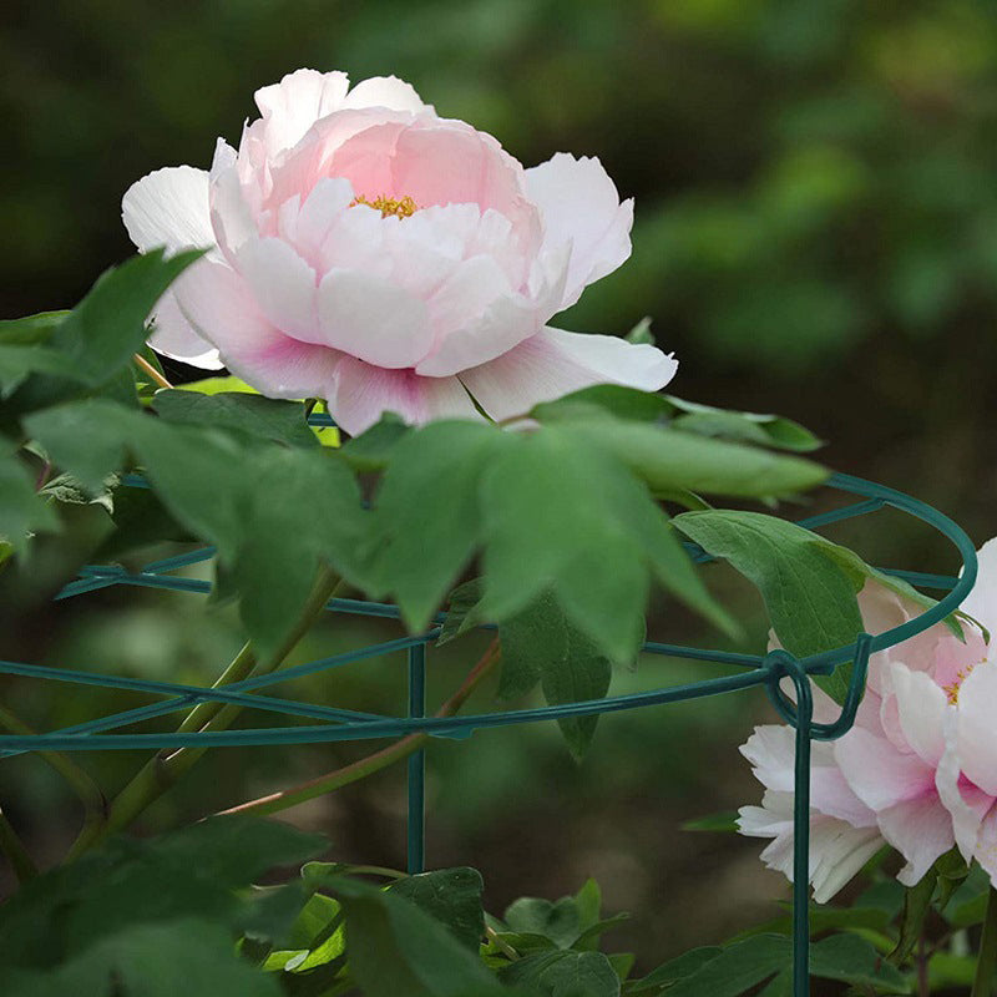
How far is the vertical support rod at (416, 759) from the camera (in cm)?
188.2
